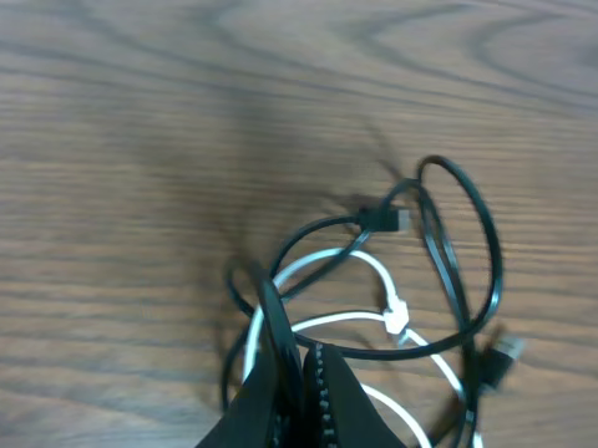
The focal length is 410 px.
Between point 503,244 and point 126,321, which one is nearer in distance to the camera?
point 126,321

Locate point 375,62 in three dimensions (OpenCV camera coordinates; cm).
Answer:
(5.5, -11.5, 28.7)

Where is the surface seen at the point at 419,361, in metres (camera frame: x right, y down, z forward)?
(0.070, 0.080, 0.233)

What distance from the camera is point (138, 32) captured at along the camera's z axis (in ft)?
0.861

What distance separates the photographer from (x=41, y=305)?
8.22 inches

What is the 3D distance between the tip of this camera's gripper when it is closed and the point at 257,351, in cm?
13.1

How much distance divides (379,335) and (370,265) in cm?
4.1

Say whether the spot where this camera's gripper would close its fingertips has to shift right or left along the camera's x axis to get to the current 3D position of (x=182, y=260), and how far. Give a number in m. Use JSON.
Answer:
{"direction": "left", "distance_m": 0.065}

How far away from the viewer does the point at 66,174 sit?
0.753ft

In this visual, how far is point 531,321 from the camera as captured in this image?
9.90 inches

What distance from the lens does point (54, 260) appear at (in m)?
0.216

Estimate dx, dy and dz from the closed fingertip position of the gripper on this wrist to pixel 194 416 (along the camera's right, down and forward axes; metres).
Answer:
(-0.053, 0.065, 0.111)

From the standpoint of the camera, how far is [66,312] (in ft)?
0.688

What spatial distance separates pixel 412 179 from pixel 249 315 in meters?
0.136

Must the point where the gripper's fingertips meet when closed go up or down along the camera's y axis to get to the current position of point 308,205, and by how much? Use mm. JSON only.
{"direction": "up", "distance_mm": 45}

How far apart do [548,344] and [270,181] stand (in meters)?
0.201

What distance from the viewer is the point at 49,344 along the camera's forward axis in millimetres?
204

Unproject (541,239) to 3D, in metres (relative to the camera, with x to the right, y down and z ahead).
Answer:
(0.163, 0.011, 0.270)

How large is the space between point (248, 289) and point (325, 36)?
18.6 cm

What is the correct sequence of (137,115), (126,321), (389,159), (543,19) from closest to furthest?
(126,321) → (137,115) → (389,159) → (543,19)

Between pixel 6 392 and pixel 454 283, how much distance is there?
248mm

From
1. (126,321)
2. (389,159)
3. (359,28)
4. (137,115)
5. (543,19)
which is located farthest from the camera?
(543,19)

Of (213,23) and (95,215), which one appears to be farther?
(213,23)

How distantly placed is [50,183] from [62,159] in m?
0.015

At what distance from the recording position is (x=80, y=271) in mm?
216

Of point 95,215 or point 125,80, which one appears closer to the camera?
point 95,215

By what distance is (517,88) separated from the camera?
0.994ft
